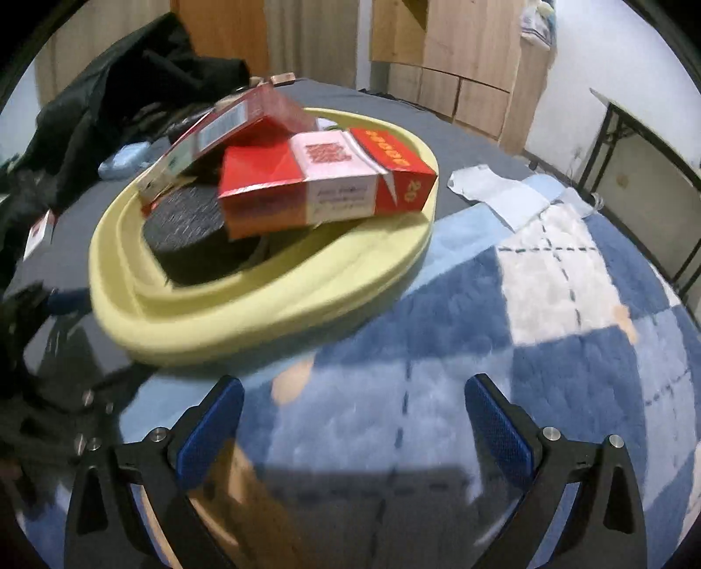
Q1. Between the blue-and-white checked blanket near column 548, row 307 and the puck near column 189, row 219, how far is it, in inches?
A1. ~8.1 inches

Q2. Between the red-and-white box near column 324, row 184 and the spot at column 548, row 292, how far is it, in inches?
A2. ~5.8 inches

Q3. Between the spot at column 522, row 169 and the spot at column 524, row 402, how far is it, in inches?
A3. ~11.2 inches

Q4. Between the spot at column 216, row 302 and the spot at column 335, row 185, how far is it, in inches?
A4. ~2.9 inches

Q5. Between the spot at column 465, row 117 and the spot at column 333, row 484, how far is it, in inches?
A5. ~81.3 inches

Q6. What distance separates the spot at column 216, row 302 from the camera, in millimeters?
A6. 116 millimeters, roughly.

